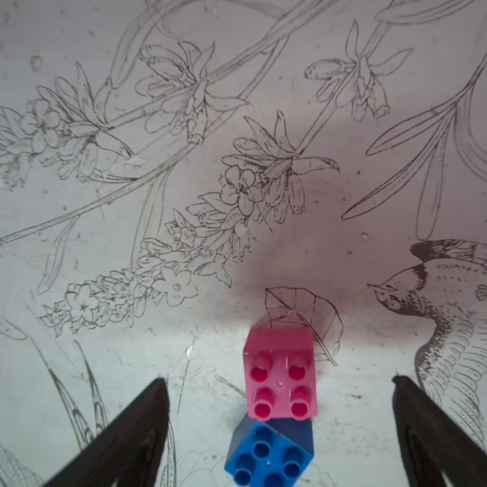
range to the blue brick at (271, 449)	12.6 cm
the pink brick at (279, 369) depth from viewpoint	12.2 cm
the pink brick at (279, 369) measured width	3.1 cm
